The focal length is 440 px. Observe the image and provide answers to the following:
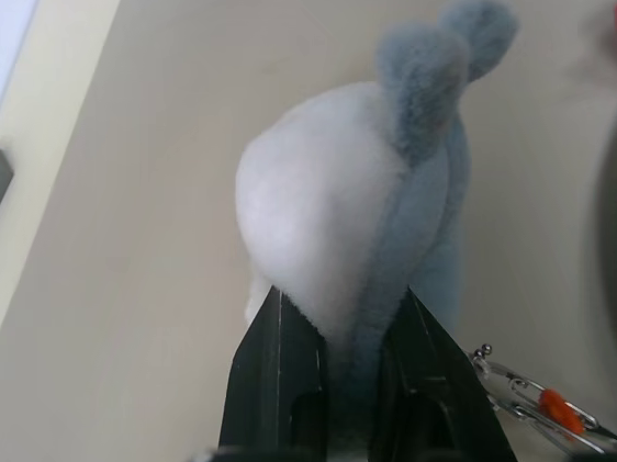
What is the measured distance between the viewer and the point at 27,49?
1.494ft

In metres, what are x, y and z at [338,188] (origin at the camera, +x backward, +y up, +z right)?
(-0.070, 0.007, 0.005)

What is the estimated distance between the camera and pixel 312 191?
0.072 m

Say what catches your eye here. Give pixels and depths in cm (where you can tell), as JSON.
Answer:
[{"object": "small chain", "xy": [528, 391]}, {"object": "fluffy white-and-blue plush charm", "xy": [357, 216], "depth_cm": 6.8}]

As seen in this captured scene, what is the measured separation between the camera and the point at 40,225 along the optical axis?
344 millimetres

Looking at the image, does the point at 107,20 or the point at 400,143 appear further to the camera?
the point at 107,20

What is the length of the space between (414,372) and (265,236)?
0.111 feet

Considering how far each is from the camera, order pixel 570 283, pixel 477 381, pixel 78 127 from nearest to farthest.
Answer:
pixel 477 381
pixel 570 283
pixel 78 127

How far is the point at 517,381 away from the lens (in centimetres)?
10.7

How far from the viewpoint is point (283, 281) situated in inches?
2.85

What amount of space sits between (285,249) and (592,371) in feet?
0.268

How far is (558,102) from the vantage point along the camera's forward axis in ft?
0.398

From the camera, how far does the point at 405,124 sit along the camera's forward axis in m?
0.068

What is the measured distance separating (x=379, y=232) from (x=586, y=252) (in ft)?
0.239

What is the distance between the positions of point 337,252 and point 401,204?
1.2cm

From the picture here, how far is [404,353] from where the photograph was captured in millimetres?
63

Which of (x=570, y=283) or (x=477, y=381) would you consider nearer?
(x=477, y=381)

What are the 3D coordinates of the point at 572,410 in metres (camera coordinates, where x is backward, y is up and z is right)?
(-0.100, -0.042, 0.061)
